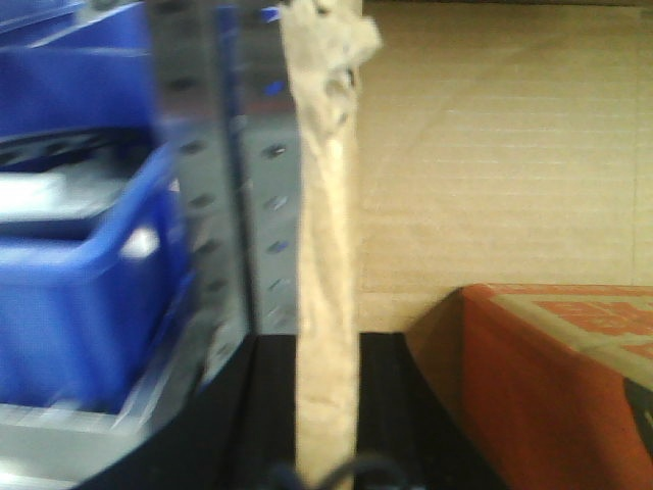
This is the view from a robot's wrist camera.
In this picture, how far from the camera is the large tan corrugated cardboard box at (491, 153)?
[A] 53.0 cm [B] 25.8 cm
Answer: B
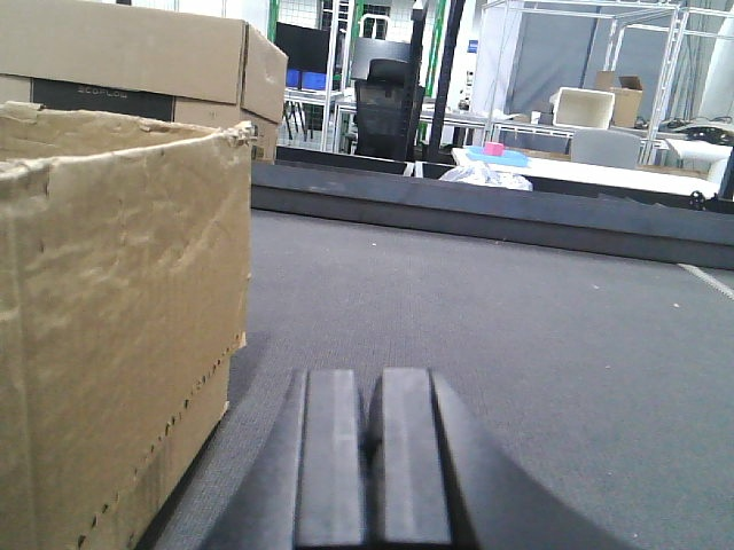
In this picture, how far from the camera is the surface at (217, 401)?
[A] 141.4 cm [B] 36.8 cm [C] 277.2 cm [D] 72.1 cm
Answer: B
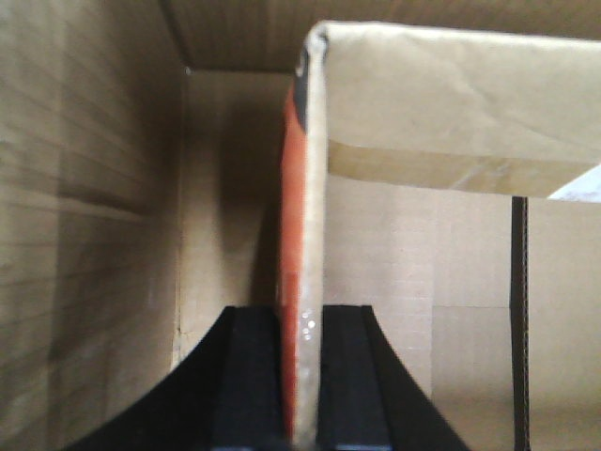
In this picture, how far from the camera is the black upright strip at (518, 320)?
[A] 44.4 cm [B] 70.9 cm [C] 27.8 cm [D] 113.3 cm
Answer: C
